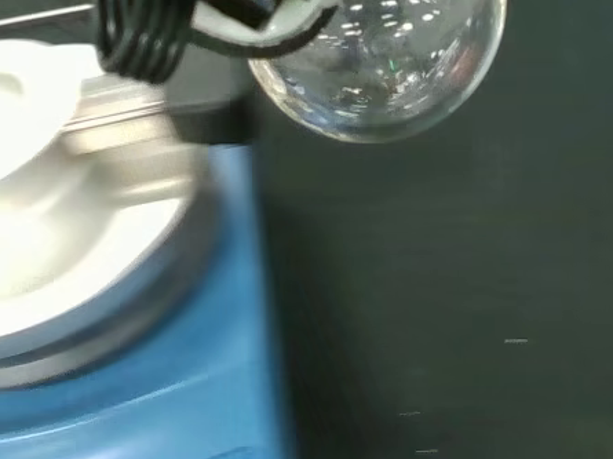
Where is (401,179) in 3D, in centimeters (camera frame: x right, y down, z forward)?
(4.4, -2.3, 39.2)

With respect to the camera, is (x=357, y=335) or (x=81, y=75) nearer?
(x=81, y=75)

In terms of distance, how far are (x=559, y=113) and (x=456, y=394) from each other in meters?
0.156

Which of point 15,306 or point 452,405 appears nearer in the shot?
point 15,306

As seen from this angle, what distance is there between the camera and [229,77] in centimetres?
26.4

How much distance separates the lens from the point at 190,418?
255 mm

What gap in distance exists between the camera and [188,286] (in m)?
0.282

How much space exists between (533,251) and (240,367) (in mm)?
154

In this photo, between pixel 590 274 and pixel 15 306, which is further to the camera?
pixel 590 274

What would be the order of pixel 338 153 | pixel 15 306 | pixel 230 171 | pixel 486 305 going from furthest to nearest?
pixel 338 153 → pixel 486 305 → pixel 230 171 → pixel 15 306

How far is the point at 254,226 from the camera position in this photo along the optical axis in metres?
0.303

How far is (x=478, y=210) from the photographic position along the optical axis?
37.5 centimetres

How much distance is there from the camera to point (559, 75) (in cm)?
41.8

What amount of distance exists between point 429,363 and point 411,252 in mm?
54

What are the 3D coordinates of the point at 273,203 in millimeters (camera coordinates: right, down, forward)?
(-15, -12, 390)

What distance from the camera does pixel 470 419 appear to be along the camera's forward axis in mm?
315

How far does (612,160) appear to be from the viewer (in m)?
0.381

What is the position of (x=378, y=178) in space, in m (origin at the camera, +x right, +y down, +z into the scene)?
(0.033, -0.024, 0.394)

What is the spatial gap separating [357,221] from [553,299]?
0.091 metres

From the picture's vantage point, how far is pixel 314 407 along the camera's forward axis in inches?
12.83

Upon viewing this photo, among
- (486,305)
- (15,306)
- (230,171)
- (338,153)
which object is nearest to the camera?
(15,306)

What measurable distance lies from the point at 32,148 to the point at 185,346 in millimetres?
78

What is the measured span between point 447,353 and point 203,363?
4.40 inches
